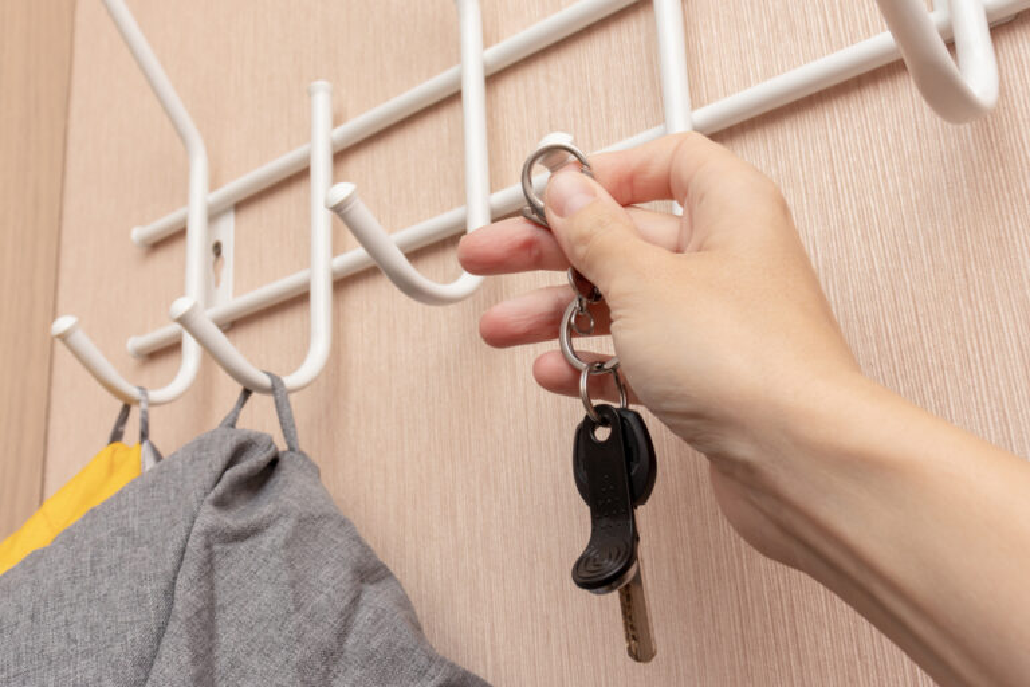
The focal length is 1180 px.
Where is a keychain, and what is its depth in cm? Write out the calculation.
Pixel: (606, 455)
Endpoints: (550, 145), (639, 660)
Size in the image = √((639 - 550)² + (660 - 145)²) = 523 px
Real size ≈ 16.8 cm
Depth = focal length · real size / size in the image = 1180 · 16.8 / 523 = 37.9 cm
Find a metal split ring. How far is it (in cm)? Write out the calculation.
Pixel: (529, 176)
Endpoints: (526, 215), (569, 144)
Size in the image = √((569 - 526)² + (215 - 144)²) = 83 px
Real size ≈ 2.9 cm
Depth = focal length · real size / size in the image = 1180 · 2.9 / 83 = 41.2 cm
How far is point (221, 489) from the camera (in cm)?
46.8
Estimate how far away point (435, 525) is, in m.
0.533
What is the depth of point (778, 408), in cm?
32.8
